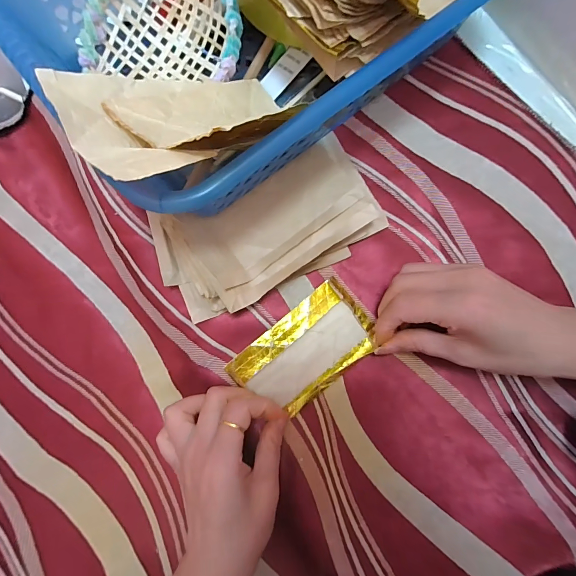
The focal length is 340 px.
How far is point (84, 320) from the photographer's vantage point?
0.289 m

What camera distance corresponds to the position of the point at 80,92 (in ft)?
0.667

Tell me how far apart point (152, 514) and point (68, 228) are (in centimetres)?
24.9

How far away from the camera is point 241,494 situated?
0.207 metres

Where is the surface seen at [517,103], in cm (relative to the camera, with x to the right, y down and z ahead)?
(19.4, -15.6, 28.9)

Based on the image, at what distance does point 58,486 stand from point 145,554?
0.087m

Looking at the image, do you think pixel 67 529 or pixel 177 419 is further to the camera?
pixel 67 529

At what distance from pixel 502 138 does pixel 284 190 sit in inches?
7.44

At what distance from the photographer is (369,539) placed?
0.243 metres

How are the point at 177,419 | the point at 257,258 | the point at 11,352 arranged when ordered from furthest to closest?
the point at 11,352 → the point at 257,258 → the point at 177,419

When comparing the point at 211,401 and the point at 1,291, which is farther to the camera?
the point at 1,291

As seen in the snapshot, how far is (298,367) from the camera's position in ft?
0.870

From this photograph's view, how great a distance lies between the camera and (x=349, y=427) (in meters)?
0.259

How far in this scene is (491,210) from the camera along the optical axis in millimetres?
281

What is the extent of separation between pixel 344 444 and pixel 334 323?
0.298 feet

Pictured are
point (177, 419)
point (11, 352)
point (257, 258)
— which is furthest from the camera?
point (11, 352)

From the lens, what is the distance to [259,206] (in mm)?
274

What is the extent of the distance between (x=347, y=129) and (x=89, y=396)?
31.1 cm

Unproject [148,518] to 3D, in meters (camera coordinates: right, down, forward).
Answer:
(-0.106, 0.176, 0.262)

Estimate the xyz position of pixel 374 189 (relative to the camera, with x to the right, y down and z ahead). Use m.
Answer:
(0.072, -0.082, 0.286)

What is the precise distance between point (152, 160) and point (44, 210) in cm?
20.8

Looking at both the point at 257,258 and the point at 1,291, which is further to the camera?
the point at 1,291

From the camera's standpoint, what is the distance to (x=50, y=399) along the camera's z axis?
0.924 feet
